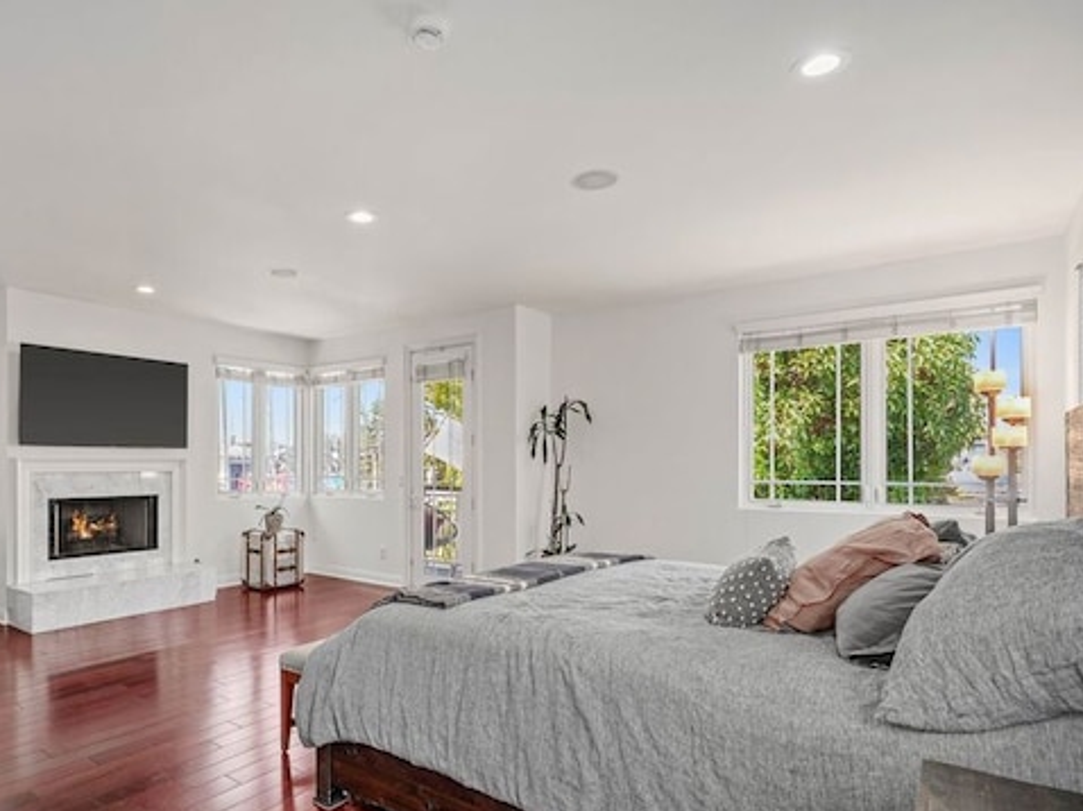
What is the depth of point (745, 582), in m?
2.307
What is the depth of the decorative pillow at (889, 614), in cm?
190.5
